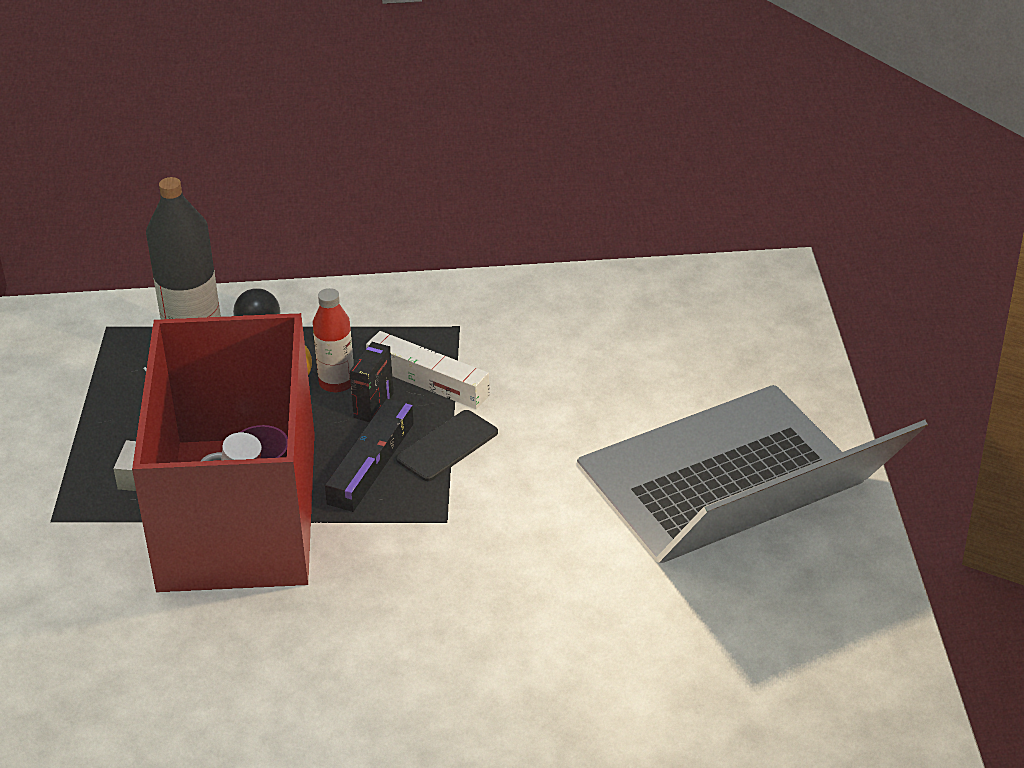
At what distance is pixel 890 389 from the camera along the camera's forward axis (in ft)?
13.111

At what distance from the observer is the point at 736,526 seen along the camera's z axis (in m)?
2.595

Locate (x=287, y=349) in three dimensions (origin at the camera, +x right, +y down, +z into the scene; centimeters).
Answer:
(-30.9, -4.7, 269.3)

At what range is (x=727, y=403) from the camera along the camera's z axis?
2825mm

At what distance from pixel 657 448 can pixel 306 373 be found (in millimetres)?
502

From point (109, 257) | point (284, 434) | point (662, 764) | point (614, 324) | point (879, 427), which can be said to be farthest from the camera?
point (109, 257)

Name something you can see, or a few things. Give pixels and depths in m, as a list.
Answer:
- laptop (727,464): 2.724 m
- bottle (332,342): 2.815 m

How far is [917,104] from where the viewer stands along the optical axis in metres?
4.818

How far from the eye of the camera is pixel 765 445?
2.753 meters

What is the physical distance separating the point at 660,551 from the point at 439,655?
33.5 centimetres

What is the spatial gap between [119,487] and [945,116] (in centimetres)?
272.4

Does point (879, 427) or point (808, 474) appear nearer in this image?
point (808, 474)

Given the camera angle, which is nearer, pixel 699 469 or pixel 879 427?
pixel 699 469

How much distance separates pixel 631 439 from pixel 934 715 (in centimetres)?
60.8

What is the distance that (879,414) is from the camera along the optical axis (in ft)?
12.919

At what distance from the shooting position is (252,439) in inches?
102.47

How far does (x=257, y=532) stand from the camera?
2.510 metres

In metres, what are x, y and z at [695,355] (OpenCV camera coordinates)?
(0.274, -0.043, 2.928)
